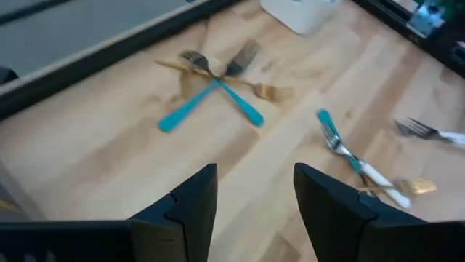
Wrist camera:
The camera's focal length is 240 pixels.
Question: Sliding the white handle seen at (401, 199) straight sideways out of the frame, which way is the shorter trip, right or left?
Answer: Right

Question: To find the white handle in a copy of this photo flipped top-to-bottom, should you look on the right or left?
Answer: Right

